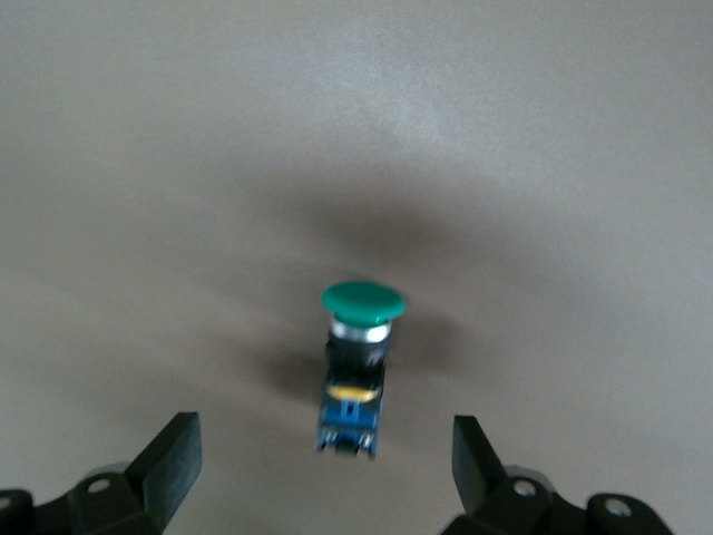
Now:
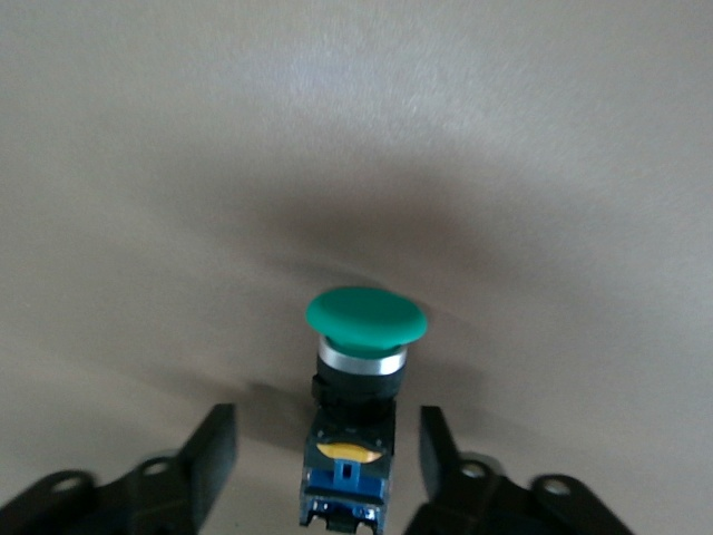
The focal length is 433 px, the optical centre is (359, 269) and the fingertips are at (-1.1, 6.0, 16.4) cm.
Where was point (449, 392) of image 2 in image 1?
[427, 346]
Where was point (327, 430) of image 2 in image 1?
[336, 379]
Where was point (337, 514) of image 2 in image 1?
[343, 443]
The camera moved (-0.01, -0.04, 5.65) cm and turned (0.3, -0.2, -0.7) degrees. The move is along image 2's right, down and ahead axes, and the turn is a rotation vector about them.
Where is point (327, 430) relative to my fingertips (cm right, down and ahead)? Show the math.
Match in image 1: (336, 379)
Lens distortion: small
With the camera's turn undone = (336, 379) rotated by (-0.3, 0.2, 0.7) degrees = (336, 381)
Parallax in y = 381 − 430 = -49 px
Pixels from centre = 381 − 269 = 112 px
Depth = (focal length × move down − pixels from centre × move ahead) ÷ parallax = (433 × (-0.04) − 112 × 5.65) ÷ (-49) = (-17.32 − 632.8) ÷ (-49) = -650.12 ÷ (-49) = 13.3 cm
Right of the camera = (x − centre x) × depth ÷ focal length = (327 − 359) × 13.3 ÷ 433 = -1.0 cm
Down from the camera = (y − centre y) × depth ÷ focal length = (430 − 269) × 13.3 ÷ 433 = 4.9 cm
From the fingertips = (right, down, depth) − fingertips = (-1.0, 4.9, 13.3) − (-1.1, 6.0, 16.4) = (0.1, -1.1, -3.1) cm
Between the fingers? maybe
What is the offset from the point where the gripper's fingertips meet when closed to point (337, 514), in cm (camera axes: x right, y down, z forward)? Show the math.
Match in image 1: (343, 443)
Lens distortion: small
With the camera's turn undone = (343, 443) rotated by (-0.3, 0.2, 0.7) degrees = (342, 445)
Parallax in y = 445 − 514 = -69 px
Pixels from centre = 445 − 269 = 176 px
Depth = (focal length × move down − pixels from centre × move ahead) ÷ parallax = (433 × (-0.04) − 176 × 5.65) ÷ (-69) = (-17.32 − 994.4) ÷ (-69) = -1011.72 ÷ (-69) = 14.7 cm
Right of the camera ≈ -0.8 cm
Down from the camera ≈ 8.5 cm
From the fingertips = (right, down, depth) − fingertips = (-0.8, 8.5, 14.7) − (-1.1, 6.0, 16.4) = (0.3, 2.5, -1.7) cm
Between the fingers? no
